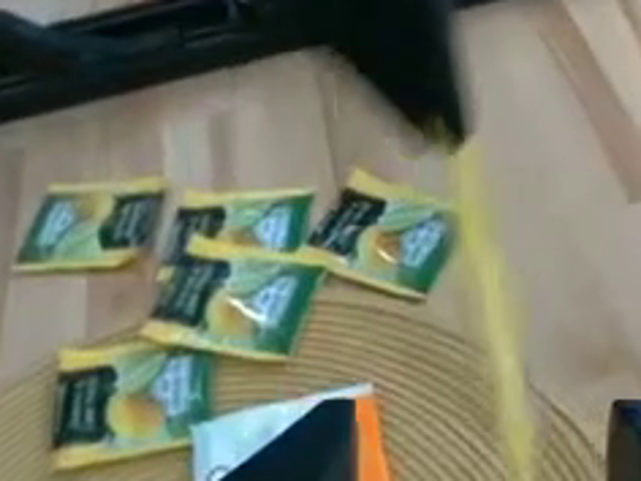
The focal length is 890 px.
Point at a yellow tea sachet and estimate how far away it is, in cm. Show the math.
Location: (134, 387)
Endpoints: (55, 406), (210, 406)
Span in the image = 210 - 55 = 155 px
Physical span: about 7.3 cm
Depth = focal length * physical span / span in the image = 890 * 7.3 / 155 = 41.9 cm
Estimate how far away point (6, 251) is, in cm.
48.8
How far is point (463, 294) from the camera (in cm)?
41.9
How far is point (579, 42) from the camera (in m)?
0.534
